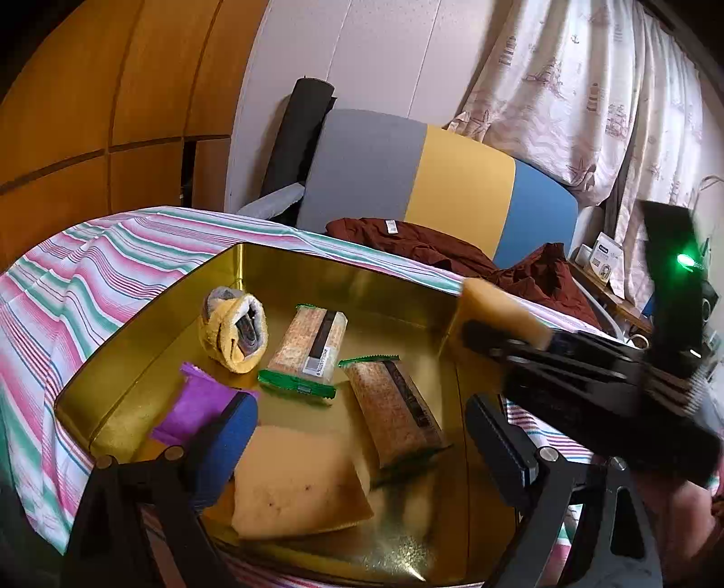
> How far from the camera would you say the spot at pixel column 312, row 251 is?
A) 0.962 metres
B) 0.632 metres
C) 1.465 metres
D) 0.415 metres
D)
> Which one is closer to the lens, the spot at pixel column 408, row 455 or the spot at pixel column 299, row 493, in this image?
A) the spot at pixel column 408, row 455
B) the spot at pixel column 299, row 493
B)
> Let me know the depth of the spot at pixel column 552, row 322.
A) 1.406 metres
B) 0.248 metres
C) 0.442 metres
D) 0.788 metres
C)
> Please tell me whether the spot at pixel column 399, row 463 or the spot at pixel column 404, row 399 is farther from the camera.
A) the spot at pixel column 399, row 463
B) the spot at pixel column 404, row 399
B)
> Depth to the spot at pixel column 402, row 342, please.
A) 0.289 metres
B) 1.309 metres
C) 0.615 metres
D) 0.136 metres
A)
